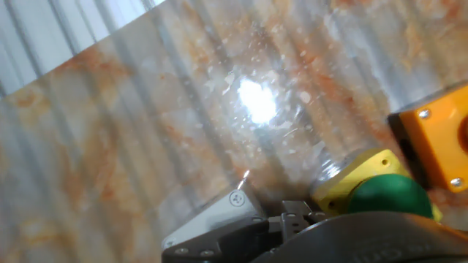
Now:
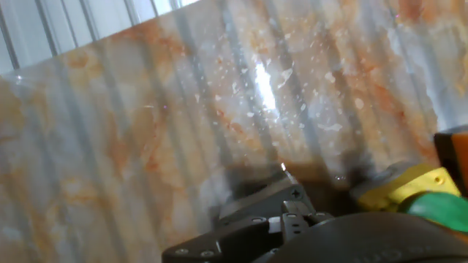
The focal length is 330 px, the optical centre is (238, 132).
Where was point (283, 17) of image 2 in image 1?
[217, 24]
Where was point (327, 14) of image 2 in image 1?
[260, 14]
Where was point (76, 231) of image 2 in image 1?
out of view
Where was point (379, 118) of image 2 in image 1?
[329, 108]
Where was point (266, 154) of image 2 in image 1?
[221, 163]
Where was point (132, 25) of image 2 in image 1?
[73, 55]
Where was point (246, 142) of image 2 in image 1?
[199, 155]
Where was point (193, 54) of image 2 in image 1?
[135, 74]
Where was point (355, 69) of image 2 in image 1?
[296, 62]
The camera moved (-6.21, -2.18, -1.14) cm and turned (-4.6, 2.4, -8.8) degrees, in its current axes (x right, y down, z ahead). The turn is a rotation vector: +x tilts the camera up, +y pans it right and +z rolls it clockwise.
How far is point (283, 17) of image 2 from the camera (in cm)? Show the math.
Match in image 1: (217, 24)
Lens distortion: small
With the camera's turn undone = (217, 24) rotated by (4.6, -2.4, 8.8) degrees = (222, -10)
Shift in x = 222 − 283 = -61 px
Pixels from centre = 222 − 238 = -16 px
Depth = (focal length × move right − pixels from centre × move ahead) ÷ shift = (330 × (-6.21) − (-16) × (-1.14)) ÷ (-61) = (-2049.3 − 18.24) ÷ (-61) = -2067.54 ÷ (-61) = 33.9 cm
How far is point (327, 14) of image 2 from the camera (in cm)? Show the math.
Match in image 1: (260, 14)
Lens distortion: small
With the camera's turn undone = (260, 14) rotated by (4.6, -2.4, 8.8) degrees = (267, -12)
Shift in x = 267 − 327 = -60 px
Pixels from centre = 267 − 238 = 29 px
Depth = (focal length × move right − pixels from centre × move ahead) ÷ shift = (330 × (-6.21) − 29 × (-1.14)) ÷ (-60) = (-2049.3 − (-33.06)) ÷ (-60) = -2016.24 ÷ (-60) = 33.6 cm
